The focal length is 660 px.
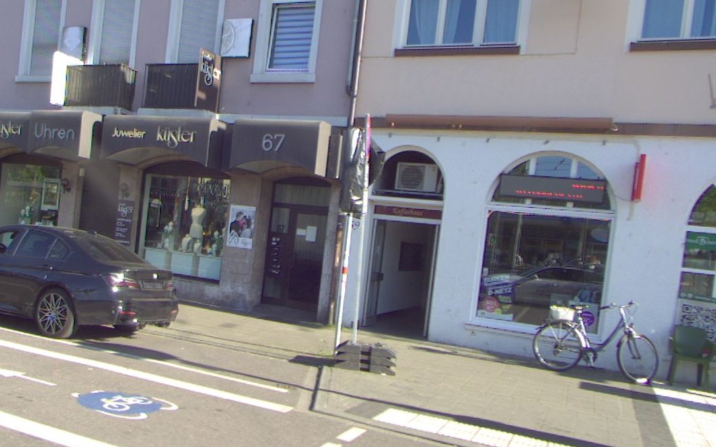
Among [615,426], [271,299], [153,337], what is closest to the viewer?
[615,426]

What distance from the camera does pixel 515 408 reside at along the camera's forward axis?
7.85m

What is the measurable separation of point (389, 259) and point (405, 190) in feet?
6.61

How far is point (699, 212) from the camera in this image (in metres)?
14.1

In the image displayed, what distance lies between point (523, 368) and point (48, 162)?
38.8 ft

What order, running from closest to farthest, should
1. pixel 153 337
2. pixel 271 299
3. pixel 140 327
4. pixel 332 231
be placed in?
pixel 140 327 → pixel 153 337 → pixel 332 231 → pixel 271 299

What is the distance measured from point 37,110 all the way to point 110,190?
2954 mm

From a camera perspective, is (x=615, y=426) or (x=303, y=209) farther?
(x=303, y=209)

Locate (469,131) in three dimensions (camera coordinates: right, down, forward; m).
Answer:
(1.91, -1.56, 12.33)

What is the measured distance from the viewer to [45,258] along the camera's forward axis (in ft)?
27.9

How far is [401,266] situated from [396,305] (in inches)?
34.9

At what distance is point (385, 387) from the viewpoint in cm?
802

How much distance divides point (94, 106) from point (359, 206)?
308 inches

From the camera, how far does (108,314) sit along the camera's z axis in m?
8.16

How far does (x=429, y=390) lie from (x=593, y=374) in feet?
12.1

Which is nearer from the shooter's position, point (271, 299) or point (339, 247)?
point (339, 247)

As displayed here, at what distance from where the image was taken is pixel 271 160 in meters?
12.1

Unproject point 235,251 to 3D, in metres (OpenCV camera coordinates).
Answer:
(-2.54, 0.57, 13.61)

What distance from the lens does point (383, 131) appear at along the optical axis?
1286 cm

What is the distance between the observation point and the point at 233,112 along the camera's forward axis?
1385 cm

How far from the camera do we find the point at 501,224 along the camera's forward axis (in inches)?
705

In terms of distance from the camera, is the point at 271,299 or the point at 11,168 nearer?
the point at 271,299

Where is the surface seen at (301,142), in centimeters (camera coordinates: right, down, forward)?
(-103, -140, 1203)
